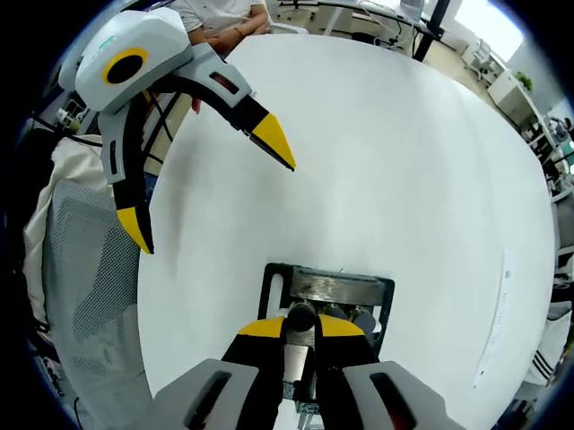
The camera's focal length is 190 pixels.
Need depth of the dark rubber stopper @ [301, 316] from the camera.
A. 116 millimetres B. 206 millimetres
A

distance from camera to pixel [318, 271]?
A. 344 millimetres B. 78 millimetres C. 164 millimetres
C

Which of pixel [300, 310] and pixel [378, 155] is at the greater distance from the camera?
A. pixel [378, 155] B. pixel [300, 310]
A

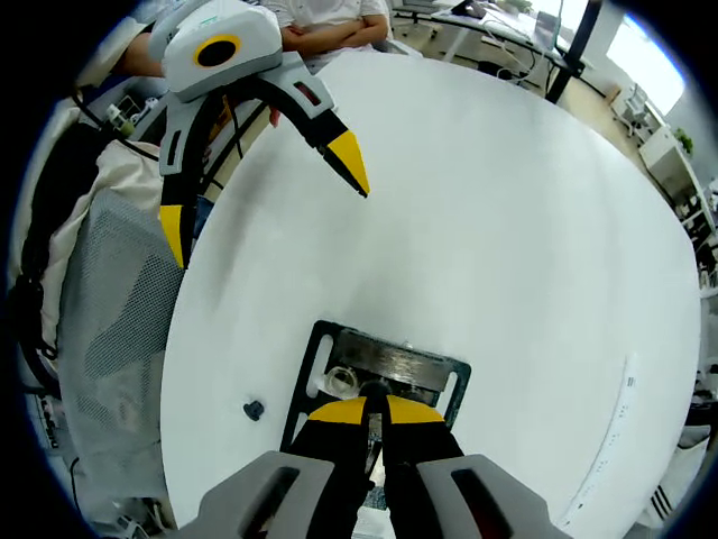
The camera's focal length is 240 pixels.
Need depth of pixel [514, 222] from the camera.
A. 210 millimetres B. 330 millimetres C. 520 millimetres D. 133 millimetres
A

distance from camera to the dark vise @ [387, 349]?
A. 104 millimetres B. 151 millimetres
B

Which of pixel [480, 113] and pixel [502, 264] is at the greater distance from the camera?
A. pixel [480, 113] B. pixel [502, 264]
A

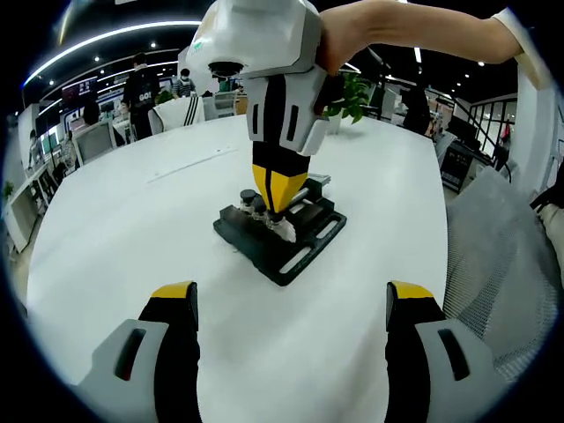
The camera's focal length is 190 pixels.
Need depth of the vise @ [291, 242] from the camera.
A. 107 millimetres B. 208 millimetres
B

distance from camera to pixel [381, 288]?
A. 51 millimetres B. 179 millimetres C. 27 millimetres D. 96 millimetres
B

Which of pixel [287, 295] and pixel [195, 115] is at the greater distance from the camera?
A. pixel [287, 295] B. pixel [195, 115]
B

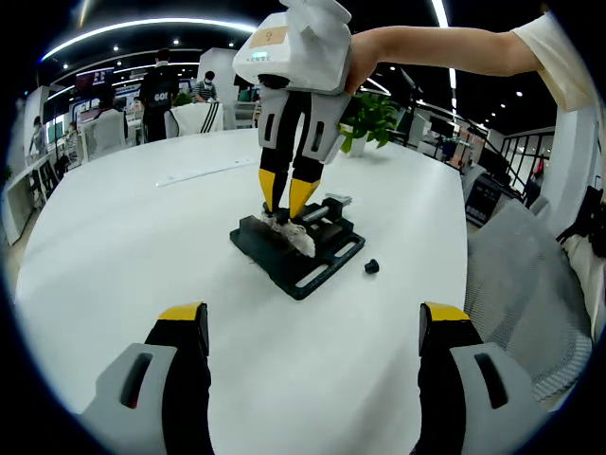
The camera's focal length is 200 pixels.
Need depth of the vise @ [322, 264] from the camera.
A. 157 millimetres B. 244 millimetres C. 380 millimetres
B

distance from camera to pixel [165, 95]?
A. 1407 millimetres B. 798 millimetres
A

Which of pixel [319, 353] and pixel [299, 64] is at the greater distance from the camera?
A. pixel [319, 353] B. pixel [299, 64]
A

